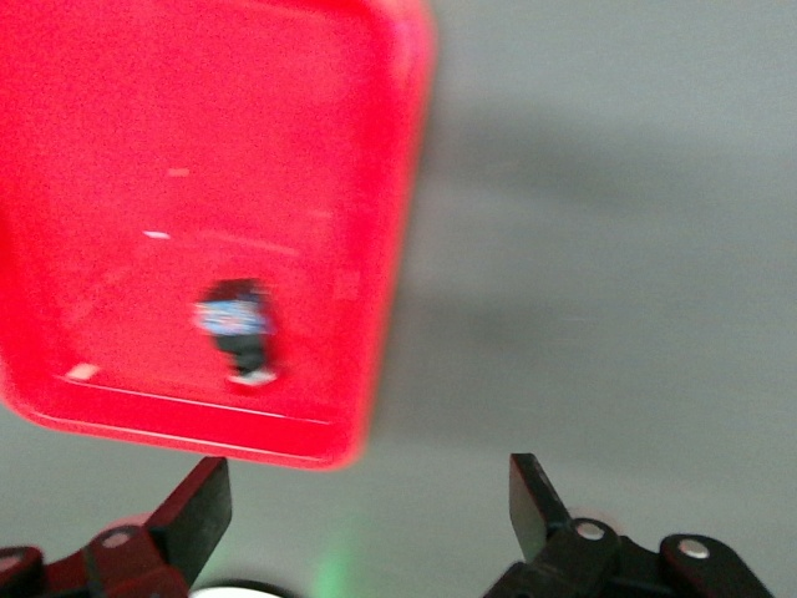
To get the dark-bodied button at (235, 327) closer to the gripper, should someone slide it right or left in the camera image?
right
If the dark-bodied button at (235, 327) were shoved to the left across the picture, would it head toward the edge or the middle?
the edge
